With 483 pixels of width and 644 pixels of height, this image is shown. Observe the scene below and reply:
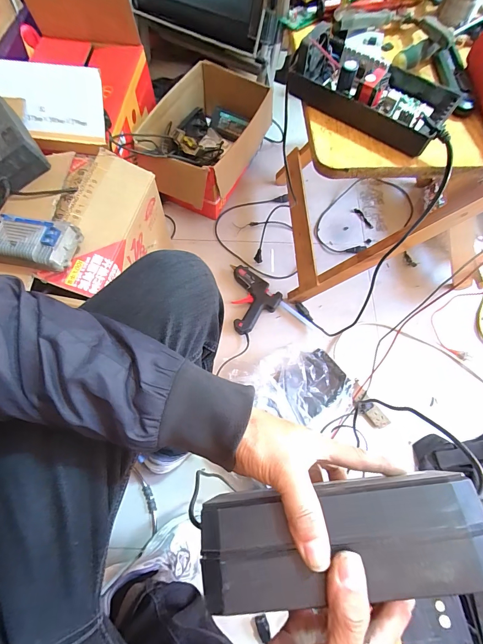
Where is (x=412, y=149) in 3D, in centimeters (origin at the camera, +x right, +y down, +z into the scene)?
(19.1, -19.3, 35.2)

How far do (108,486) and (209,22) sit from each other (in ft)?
3.649

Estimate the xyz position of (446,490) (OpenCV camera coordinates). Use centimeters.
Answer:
(15.1, 12.3, 23.3)

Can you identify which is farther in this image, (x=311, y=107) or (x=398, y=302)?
(x=398, y=302)

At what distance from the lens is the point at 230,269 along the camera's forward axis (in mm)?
918

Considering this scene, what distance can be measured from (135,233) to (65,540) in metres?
0.549

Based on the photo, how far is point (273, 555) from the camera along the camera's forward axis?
0.234 meters

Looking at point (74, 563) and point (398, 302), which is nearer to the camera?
point (74, 563)

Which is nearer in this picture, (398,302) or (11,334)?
(11,334)

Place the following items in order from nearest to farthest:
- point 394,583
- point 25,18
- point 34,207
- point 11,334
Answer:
point 394,583, point 11,334, point 34,207, point 25,18

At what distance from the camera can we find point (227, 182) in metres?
0.875

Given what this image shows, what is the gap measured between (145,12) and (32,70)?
0.484 metres

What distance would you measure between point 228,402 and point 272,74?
3.680ft

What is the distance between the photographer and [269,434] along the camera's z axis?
270 millimetres

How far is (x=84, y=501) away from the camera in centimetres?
30.3

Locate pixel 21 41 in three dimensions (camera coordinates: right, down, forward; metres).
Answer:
(-0.537, -0.685, 0.767)

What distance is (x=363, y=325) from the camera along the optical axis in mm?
864

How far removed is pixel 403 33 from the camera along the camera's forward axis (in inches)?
17.53

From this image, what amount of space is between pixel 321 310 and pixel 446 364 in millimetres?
352

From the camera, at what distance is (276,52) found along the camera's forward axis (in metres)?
0.906

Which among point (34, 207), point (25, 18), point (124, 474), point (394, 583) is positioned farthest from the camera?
point (25, 18)

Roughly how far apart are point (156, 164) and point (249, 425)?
748 millimetres

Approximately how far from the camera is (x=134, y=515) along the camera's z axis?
0.691 meters
